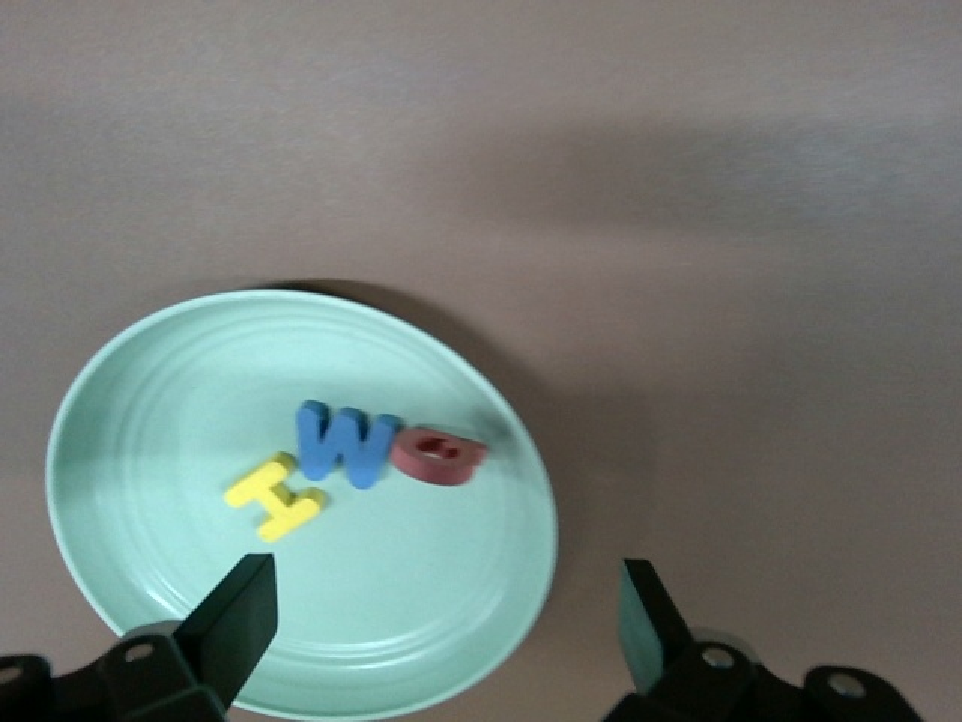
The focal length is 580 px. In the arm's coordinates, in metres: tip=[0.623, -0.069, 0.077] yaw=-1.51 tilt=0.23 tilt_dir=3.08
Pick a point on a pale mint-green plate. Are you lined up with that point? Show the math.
Pale mint-green plate: pixel (166, 406)
Spot straight below the gripper: (461, 492)
Error right in the picture ~ -0.121 m
Error up in the picture ~ 0.023 m
Picture right, in the arm's axes = (cos(yaw), sin(yaw)) = (cos(-1.51), sin(-1.51)) = (0.061, -0.998)
Picture up, in the arm's axes = (-sin(yaw), cos(yaw)) = (0.998, 0.061)
Move = error right * picture right + error up * picture up = -0.121 * (0.061, -0.998) + 0.023 * (0.998, 0.061) = (0.016, 0.122) m
Target = tip + move = (0.623, -0.069) + (0.016, 0.122) = (0.639, 0.053) m
Distance to move = sqrt(0.016**2 + 0.122**2) = 0.123 m
Lined up (within 0.02 m)? 0.123 >= 0.02, so no
